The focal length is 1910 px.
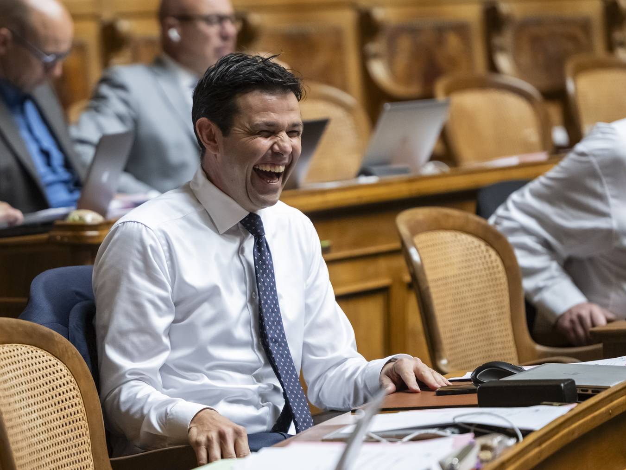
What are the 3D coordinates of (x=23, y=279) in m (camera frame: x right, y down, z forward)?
(-0.79, 0.12, 5.22)

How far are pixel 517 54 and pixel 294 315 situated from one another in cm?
815

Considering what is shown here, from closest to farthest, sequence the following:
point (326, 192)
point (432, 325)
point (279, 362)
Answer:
1. point (279, 362)
2. point (432, 325)
3. point (326, 192)

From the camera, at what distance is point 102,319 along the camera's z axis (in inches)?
146

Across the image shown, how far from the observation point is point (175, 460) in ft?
11.1

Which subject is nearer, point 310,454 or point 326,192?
point 310,454

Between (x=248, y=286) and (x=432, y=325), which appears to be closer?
(x=248, y=286)

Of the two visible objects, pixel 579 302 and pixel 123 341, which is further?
pixel 579 302

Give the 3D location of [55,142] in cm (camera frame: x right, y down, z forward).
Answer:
(-102, -36, 755)

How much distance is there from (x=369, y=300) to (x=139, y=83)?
1814mm

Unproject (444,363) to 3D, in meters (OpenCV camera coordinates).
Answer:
(0.35, 0.34, 5.07)

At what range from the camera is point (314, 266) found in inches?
169

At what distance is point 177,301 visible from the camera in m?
3.83

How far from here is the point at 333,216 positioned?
641 centimetres

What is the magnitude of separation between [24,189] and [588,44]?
20.6 feet

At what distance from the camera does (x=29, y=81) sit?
7.19m

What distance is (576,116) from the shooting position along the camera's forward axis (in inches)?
413

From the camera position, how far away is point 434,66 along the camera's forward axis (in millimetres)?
11458

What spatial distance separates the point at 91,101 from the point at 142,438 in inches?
169

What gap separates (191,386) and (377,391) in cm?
38

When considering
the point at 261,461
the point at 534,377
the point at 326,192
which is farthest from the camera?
the point at 326,192

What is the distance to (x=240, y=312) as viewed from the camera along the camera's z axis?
3.94m

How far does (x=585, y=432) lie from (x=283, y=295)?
3.91 feet
